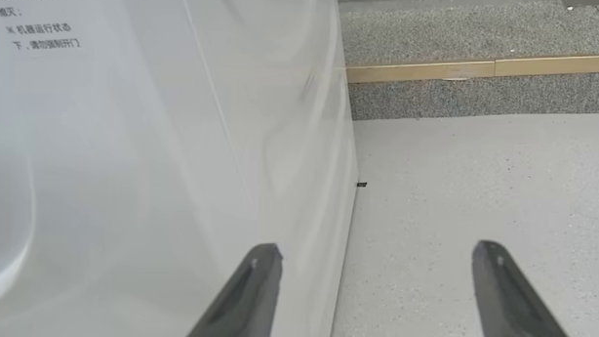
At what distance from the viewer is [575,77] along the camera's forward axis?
2.666 feet

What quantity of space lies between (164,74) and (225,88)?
0.060 m

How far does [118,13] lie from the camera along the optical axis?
20.4 cm

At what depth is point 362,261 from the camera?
659 mm

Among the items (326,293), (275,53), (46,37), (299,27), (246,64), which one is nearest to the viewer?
(46,37)

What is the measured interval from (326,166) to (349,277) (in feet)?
0.586

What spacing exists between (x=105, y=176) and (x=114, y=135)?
0.029 m

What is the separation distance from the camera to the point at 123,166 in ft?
0.827

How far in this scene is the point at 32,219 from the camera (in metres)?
0.295

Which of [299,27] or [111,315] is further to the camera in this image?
[299,27]

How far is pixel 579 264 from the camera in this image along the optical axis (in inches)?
23.02

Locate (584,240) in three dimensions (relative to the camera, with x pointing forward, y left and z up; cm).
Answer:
(61.2, -39.2, -9.9)

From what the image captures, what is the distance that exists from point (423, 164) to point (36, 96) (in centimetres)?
66.4

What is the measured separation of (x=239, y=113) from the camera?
0.306 metres

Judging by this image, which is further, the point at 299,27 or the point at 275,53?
the point at 299,27

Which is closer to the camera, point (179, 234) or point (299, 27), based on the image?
point (179, 234)

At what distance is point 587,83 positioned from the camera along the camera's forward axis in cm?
81.3

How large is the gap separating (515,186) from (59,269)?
2.083 ft

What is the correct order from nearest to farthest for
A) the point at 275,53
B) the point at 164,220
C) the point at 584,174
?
the point at 164,220 < the point at 275,53 < the point at 584,174

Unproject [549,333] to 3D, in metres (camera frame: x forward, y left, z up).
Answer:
(0.074, -0.042, -0.028)

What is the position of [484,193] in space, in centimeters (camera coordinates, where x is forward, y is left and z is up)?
(72.3, -28.8, -3.9)

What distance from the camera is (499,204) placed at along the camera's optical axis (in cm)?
69.9

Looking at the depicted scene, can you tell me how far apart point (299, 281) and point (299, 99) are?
0.162 m
